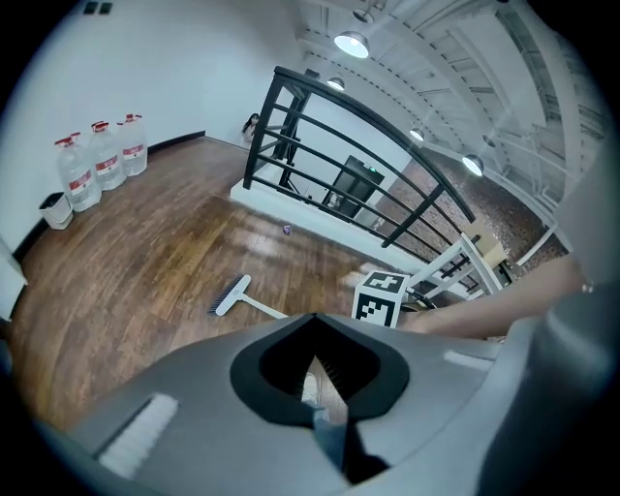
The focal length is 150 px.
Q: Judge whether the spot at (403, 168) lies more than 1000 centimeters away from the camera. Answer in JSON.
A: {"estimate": false}
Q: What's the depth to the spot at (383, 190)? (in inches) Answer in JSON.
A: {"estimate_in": 41.4}
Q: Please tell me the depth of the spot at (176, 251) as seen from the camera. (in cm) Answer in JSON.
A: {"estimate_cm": 63.7}
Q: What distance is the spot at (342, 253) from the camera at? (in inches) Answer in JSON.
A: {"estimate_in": 49.8}
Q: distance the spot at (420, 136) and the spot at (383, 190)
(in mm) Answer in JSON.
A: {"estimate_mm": 5009}
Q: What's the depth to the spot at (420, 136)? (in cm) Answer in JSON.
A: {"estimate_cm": 347.5}
